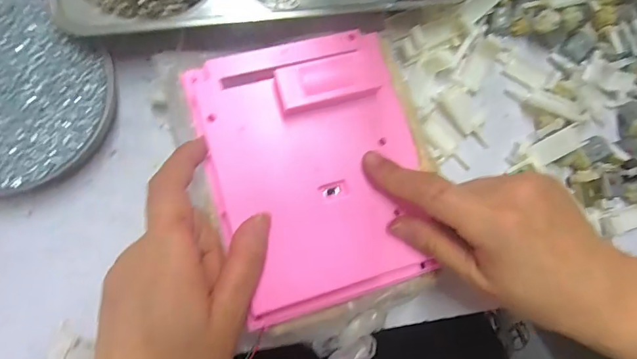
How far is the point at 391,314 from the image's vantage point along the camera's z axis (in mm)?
301

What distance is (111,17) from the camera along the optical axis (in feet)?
0.830

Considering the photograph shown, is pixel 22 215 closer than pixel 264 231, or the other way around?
pixel 264 231

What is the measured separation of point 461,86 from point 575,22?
107 millimetres

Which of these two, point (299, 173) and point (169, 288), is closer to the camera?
point (169, 288)

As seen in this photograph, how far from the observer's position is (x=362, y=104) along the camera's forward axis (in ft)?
0.823

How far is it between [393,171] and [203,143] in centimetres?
11.1

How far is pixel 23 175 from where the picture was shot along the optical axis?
0.254 meters

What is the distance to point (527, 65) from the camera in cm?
34.0

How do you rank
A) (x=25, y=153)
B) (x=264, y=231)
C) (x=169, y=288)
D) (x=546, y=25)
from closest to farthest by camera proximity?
(x=169, y=288) < (x=264, y=231) < (x=25, y=153) < (x=546, y=25)

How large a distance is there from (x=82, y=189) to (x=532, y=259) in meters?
0.279

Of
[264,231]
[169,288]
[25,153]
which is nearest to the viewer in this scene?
[169,288]

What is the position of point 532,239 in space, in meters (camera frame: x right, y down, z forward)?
(0.104, 0.029, 0.197)

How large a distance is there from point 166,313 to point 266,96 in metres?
0.131

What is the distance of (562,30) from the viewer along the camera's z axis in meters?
0.330

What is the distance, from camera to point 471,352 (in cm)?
39.2

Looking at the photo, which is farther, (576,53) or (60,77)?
(576,53)

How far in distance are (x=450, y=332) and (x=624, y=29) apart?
1.013 feet

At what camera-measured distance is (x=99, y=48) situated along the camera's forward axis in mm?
264

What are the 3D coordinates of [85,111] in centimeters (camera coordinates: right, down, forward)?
(-15.3, -4.5, 26.6)

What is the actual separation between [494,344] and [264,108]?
0.318 m

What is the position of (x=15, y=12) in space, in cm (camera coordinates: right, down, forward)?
(-19.4, -10.7, 26.1)

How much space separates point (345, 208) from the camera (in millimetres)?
246
